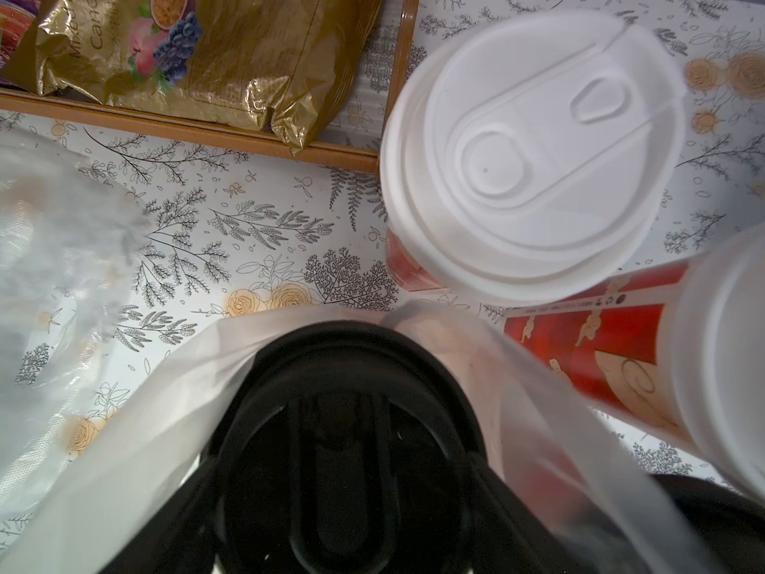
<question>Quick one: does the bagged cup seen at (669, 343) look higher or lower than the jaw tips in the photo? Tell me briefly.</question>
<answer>In the photo, the bagged cup seen at (669, 343) appears higher than the jaw tips.</answer>
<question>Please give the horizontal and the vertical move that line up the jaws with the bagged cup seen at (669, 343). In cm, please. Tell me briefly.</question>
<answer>Just 11.1 centimeters to the right and 2.5 centimeters up.</answer>
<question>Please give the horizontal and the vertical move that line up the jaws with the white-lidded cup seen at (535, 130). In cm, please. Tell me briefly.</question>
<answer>Just 5.7 centimeters to the right and 8.5 centimeters up.</answer>
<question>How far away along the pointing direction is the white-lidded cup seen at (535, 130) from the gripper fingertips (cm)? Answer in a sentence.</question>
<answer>I'd say 4.2 centimeters.</answer>
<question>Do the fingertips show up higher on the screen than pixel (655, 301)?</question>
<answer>No.</answer>
